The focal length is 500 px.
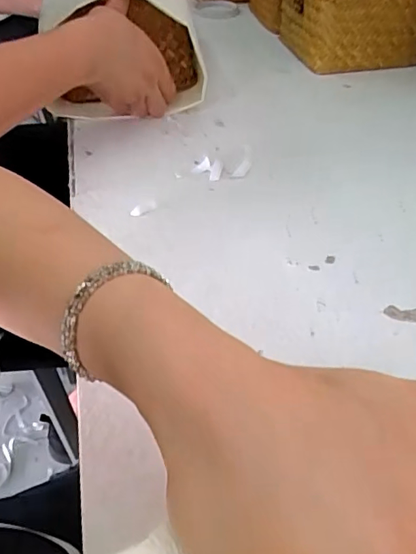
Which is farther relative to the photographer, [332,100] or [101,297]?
[332,100]

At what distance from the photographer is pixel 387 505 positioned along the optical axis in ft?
0.46

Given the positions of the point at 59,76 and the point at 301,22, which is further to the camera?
the point at 301,22

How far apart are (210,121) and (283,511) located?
1.731 feet

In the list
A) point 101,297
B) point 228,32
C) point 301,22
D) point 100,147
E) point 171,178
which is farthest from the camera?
point 228,32

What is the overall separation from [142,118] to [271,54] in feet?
0.97

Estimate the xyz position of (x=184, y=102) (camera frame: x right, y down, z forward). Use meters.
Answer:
(-0.030, -0.219, 0.625)

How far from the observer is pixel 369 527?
137mm

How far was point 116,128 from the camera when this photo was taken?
595 mm

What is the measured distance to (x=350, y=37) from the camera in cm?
68.6

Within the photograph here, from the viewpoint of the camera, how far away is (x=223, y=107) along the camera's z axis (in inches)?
24.75

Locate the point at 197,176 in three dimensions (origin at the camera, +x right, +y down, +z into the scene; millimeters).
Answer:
(-10, -103, 512)

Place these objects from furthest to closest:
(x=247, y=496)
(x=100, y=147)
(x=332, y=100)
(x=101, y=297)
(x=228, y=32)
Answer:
(x=228, y=32) > (x=332, y=100) > (x=100, y=147) > (x=101, y=297) > (x=247, y=496)

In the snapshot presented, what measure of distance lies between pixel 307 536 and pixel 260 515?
1.3 centimetres

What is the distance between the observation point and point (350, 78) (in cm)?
70.8

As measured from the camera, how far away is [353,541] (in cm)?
13.4

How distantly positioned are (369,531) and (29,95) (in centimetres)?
41.0

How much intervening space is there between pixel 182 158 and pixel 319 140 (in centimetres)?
15.3

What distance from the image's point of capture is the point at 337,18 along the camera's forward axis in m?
0.67

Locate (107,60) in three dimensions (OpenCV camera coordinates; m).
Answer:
(-0.099, -0.215, 0.495)

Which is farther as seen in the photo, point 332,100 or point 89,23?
point 332,100

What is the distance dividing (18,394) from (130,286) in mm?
1154

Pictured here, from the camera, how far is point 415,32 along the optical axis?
711 mm
